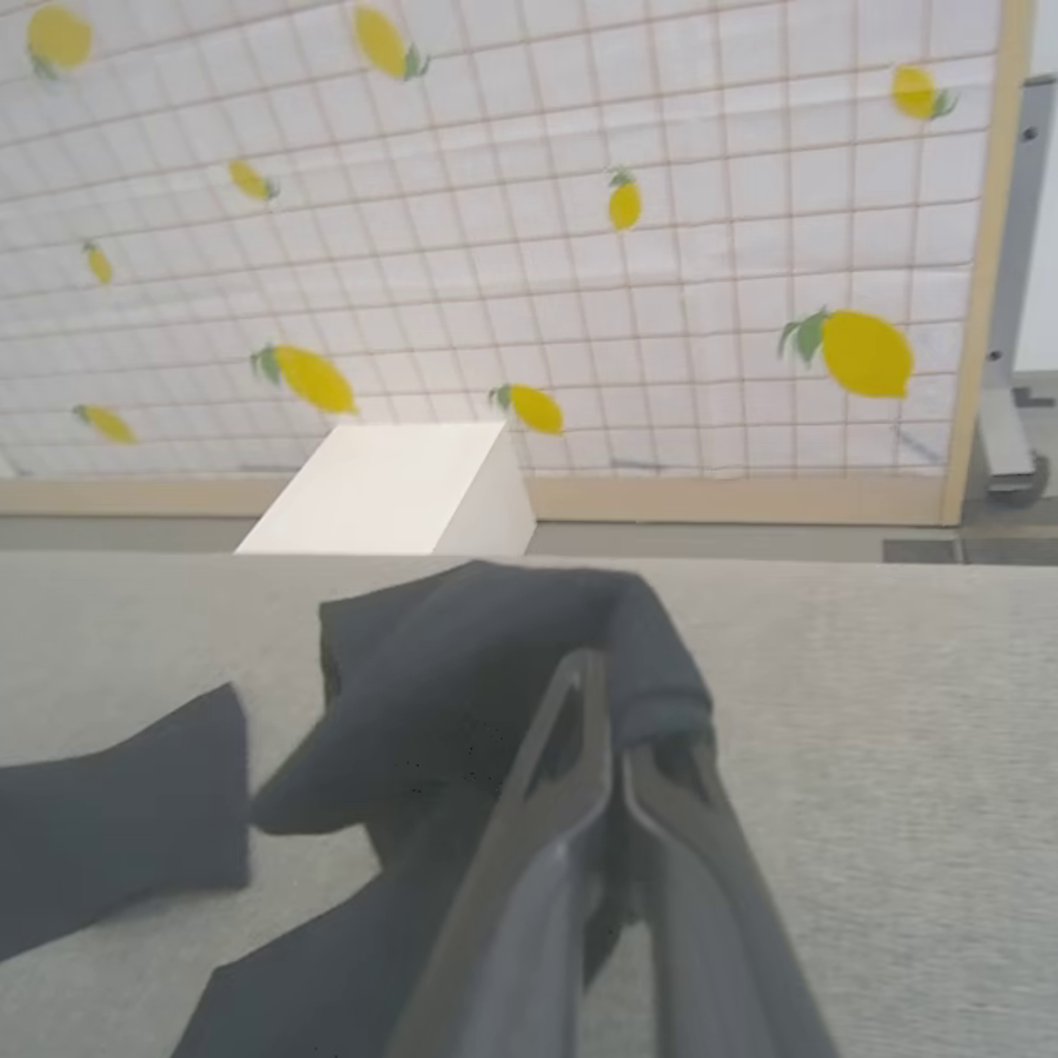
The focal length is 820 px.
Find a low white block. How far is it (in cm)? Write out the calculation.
Pixel: (408, 489)
Opposite edges: (286, 488), (524, 488)
Apparent size = 524 - 286 = 238 px
Real size ≈ 24.9 cm
Distance from the camera = focal length · real size / apparent size = 820 · 24.9 / 238 = 85.8 cm
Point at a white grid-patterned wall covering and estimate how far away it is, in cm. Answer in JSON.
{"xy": [319, 206], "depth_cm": 74.5}
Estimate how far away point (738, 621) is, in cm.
30.9
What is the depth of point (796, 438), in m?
0.788
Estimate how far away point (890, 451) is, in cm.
76.9
